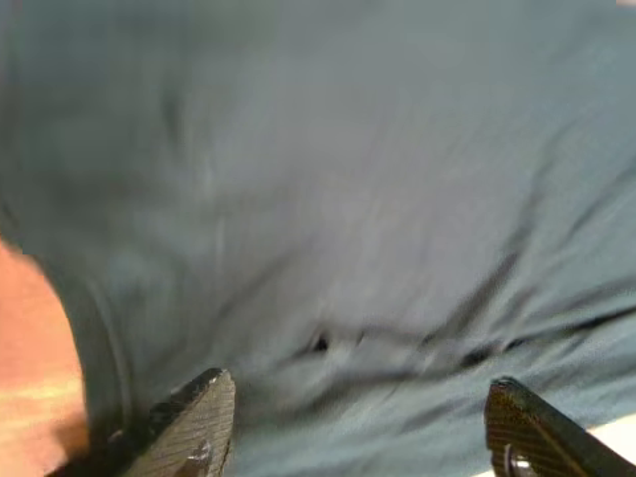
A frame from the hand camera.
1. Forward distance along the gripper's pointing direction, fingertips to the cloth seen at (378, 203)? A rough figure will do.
The cloth seen at (378, 203) lies ahead of the gripper tips, along the gripper axis, by 13 cm.
